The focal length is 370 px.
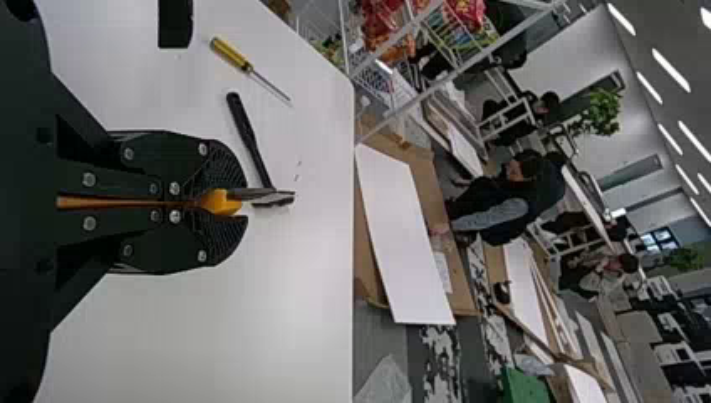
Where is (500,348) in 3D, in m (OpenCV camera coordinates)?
(0.986, 1.051, 2.564)

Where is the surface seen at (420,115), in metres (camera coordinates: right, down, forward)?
(0.540, -0.779, 3.347)

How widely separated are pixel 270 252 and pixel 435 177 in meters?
2.421

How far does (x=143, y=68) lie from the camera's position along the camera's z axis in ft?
1.663

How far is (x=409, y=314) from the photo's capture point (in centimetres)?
187.6

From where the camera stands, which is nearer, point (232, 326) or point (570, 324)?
point (232, 326)

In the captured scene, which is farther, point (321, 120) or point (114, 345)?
point (321, 120)

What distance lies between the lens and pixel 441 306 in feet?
6.987

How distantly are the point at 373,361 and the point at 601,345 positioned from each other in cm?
425.4

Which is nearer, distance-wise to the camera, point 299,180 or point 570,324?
point 299,180

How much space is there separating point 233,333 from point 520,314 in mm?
3110

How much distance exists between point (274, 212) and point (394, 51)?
3.351 feet

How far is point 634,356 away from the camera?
5.279 m

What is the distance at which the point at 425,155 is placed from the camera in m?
2.870

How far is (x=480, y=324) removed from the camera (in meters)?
2.496

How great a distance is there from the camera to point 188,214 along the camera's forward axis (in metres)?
0.172

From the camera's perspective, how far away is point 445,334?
2121 mm
